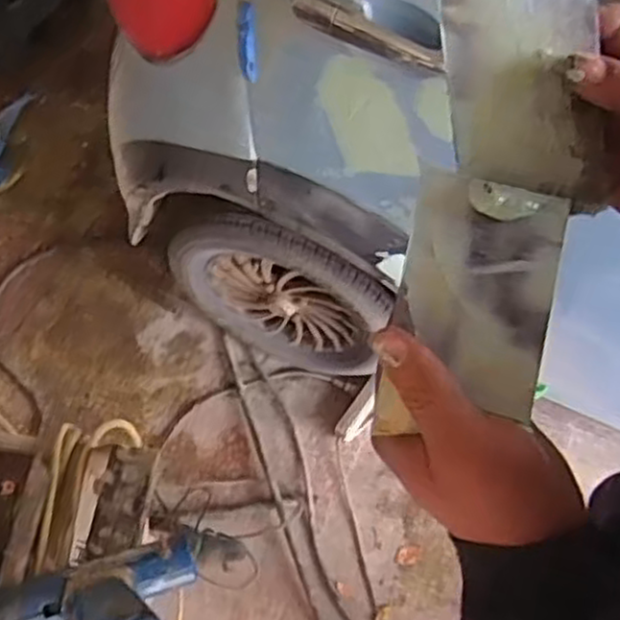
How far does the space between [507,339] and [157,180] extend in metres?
0.911

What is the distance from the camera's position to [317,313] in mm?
1417

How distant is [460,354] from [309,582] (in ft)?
3.861

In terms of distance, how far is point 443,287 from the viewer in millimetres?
369

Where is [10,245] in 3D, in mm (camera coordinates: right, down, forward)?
(-714, -155, 1756)

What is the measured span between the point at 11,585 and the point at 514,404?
17.37 inches

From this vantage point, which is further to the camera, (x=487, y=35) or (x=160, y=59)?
(x=160, y=59)

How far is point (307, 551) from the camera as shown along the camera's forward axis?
4.767 ft

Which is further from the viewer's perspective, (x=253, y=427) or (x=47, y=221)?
(x=47, y=221)

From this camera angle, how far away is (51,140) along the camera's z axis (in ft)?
6.199

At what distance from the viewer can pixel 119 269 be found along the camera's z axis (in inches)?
69.07

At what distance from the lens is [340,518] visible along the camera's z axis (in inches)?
59.21

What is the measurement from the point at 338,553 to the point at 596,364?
62.2 cm

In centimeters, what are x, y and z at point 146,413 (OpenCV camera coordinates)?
(-35.8, 22.5, 162.9)

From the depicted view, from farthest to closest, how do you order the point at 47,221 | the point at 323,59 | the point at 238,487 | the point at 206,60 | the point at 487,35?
1. the point at 47,221
2. the point at 238,487
3. the point at 206,60
4. the point at 323,59
5. the point at 487,35

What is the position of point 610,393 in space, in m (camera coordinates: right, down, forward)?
(0.497, 0.138, 1.242)

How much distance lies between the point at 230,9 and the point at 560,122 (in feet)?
1.996

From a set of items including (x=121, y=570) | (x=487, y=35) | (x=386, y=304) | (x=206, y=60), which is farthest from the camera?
(x=386, y=304)

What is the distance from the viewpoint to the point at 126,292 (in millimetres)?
1685

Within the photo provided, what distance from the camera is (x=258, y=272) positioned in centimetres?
137.9

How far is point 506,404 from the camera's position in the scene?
1.194 ft

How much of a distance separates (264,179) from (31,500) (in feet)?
1.873

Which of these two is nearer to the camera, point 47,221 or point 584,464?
point 584,464
